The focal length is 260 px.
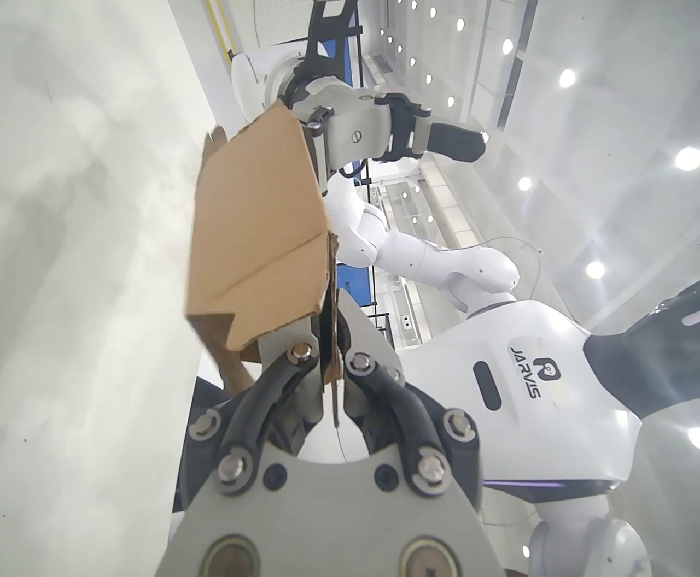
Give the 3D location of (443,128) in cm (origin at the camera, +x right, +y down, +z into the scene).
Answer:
(7.6, -11.5, 17.7)

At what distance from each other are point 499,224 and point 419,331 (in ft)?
7.97

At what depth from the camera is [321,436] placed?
47.1cm

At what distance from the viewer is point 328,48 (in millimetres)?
216

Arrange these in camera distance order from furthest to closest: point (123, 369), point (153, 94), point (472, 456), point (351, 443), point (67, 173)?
point (351, 443), point (153, 94), point (123, 369), point (67, 173), point (472, 456)

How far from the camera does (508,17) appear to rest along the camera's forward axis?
3307mm

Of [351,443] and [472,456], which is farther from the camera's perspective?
[351,443]

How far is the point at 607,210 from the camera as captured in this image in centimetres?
290.3

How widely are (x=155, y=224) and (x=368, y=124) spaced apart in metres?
0.27

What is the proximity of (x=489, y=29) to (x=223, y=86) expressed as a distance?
4385 millimetres

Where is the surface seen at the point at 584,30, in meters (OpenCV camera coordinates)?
(2.857, -2.995, 2.518)

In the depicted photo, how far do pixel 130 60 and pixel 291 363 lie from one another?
1.397 feet

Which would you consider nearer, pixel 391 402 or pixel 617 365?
pixel 391 402

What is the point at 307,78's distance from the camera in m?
0.22

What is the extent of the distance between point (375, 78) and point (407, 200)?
291.1 centimetres

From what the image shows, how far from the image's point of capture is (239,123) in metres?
2.29

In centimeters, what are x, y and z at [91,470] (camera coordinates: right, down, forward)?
(-19.1, 13.9, 18.7)

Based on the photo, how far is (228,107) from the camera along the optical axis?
6.944ft

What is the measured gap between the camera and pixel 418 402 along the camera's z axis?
0.251ft

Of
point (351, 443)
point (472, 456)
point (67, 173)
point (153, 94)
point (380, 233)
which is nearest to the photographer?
point (472, 456)

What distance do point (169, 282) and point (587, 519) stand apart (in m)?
0.62

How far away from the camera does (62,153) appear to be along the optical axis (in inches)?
7.81

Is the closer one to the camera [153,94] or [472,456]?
[472,456]
